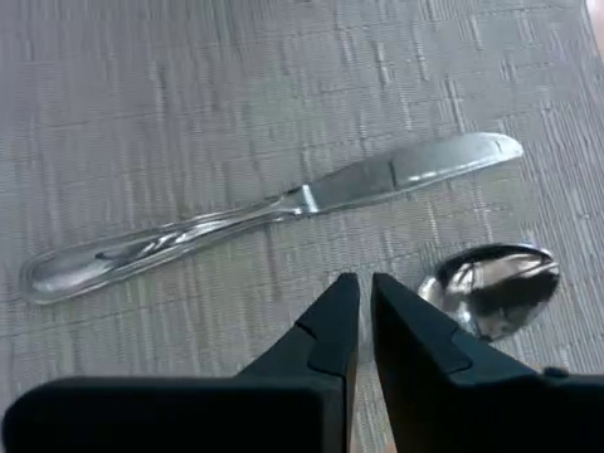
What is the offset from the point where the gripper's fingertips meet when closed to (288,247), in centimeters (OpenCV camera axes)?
(-2.5, -1.0, 6.8)

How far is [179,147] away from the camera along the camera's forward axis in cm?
18.2

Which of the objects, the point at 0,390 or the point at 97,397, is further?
the point at 0,390

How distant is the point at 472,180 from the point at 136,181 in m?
0.151

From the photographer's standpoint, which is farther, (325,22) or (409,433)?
(325,22)

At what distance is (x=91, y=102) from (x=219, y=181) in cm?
6.5

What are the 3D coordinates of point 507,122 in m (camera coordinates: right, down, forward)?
(0.102, -0.052, 0.194)

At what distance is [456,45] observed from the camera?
200mm

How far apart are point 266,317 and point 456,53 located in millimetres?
158

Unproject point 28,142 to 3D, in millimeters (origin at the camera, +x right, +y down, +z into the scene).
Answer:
(-113, -35, 178)

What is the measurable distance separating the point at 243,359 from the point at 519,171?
15.4 centimetres

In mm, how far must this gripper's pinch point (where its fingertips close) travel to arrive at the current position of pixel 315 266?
69

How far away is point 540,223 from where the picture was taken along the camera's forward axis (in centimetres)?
18.5

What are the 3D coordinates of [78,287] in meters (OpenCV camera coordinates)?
(-0.088, 0.024, 0.169)

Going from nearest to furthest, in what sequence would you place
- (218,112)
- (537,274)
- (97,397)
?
(97,397), (537,274), (218,112)

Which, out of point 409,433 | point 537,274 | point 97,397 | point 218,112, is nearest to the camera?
point 97,397

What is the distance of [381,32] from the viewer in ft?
0.652

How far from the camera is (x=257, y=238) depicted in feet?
0.578

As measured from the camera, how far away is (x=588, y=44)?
0.678 ft

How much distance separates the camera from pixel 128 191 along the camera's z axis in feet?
0.580

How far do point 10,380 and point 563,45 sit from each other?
0.296 metres

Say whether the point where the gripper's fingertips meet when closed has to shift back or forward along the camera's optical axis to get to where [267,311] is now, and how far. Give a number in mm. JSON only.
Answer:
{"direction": "forward", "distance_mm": 63}

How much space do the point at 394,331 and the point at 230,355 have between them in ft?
0.344

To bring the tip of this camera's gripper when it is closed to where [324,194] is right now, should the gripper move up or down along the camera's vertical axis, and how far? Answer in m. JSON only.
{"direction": "up", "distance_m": 0.033}

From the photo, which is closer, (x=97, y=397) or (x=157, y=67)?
(x=97, y=397)

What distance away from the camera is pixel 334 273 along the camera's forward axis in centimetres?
17.5

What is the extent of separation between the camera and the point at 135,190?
0.177 meters
